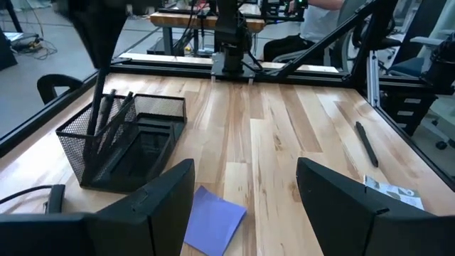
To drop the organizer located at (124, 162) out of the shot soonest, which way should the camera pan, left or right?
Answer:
right
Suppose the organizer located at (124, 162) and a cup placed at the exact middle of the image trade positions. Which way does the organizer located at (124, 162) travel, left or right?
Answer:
right
